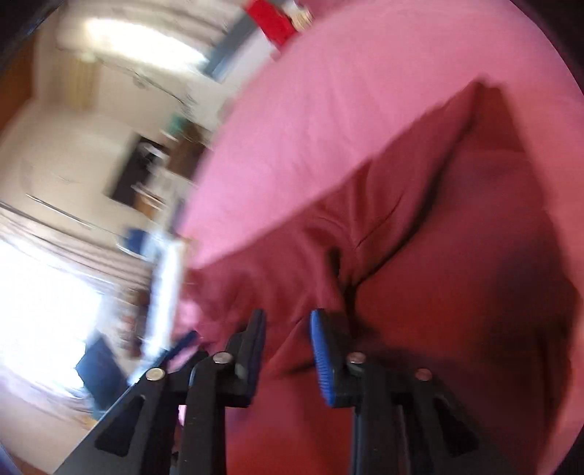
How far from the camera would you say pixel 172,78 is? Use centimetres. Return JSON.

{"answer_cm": 134.2}

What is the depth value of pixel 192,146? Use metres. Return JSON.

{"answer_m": 1.933}

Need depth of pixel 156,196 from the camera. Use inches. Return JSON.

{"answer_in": 63.2}

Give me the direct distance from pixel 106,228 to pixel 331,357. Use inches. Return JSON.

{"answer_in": 94.3}

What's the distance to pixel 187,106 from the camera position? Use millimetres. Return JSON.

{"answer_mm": 1656}

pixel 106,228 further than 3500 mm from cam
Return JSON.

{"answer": false}

